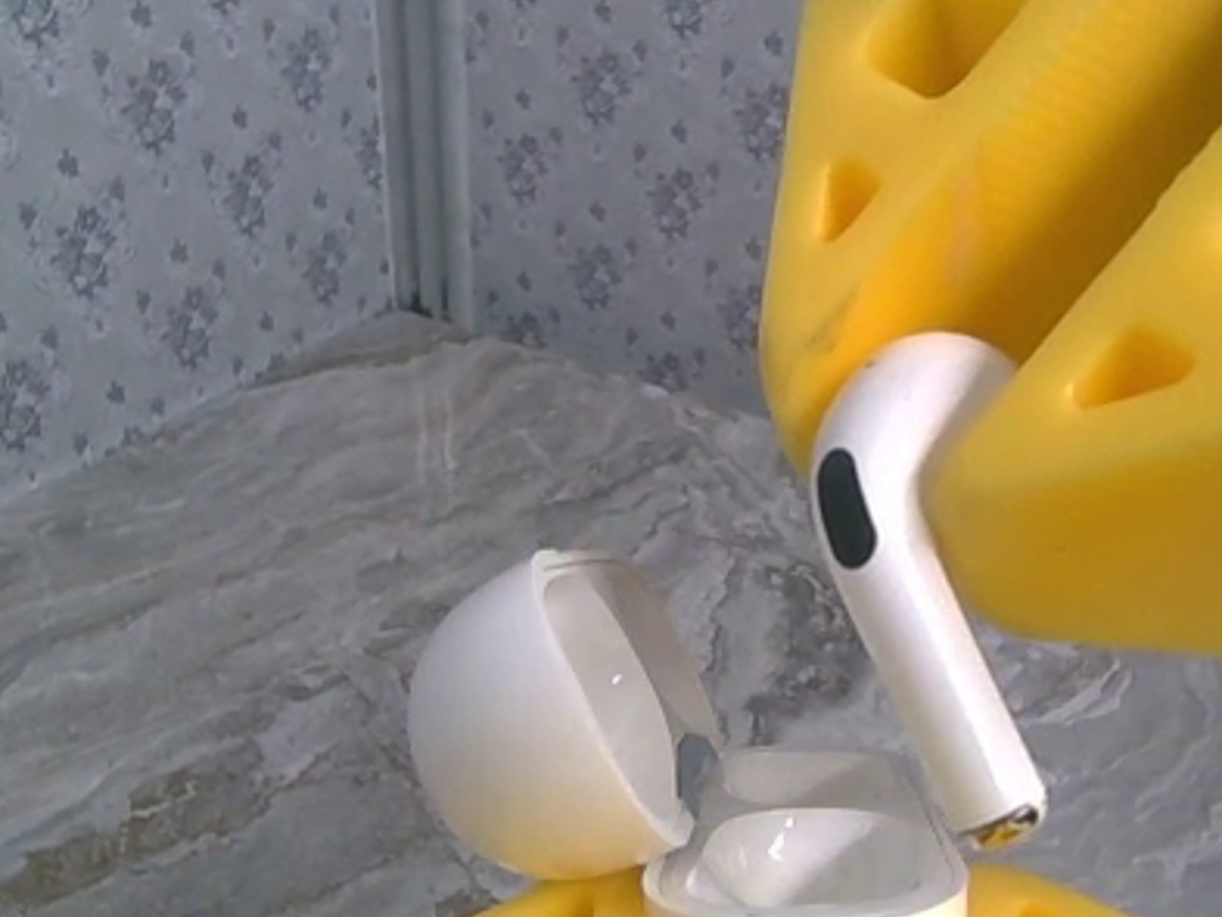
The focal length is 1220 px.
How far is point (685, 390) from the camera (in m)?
0.851
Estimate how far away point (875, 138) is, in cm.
8.5
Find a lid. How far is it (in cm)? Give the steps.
Position in the image: (561, 704)
Edges: (488, 585), (628, 866)
Size in the image = √((628 - 488)² + (866 - 585)²) = 314 px
Actual size ≈ 1.9 cm
Depth = focal length · actual size / size in the image = 1220 · 1.9 / 314 = 7.4 cm
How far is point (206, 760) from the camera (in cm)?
47.1
